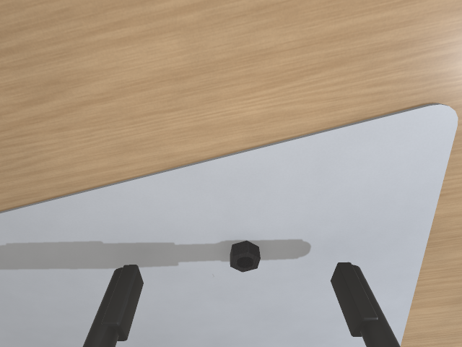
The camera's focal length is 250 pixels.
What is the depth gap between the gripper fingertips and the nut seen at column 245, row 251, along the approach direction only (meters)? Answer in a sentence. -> The along-axis distance from the fingertips to the nut seen at column 245, row 251 works out to 0.008 meters.
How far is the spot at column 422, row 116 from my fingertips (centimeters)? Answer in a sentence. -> From the fingertips, the distance to the spot at column 422, row 116 comes to 11.3 centimeters.
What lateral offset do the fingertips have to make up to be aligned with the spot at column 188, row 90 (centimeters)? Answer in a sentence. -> Measured left/right from the fingertips, the spot at column 188, row 90 sits 2.0 centimeters to the left.
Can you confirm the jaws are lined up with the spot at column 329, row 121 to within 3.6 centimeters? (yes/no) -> no
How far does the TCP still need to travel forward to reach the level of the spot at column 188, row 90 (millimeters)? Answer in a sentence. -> For the fingertips to be even with the spot at column 188, row 90, the arm must advance 18 millimeters.
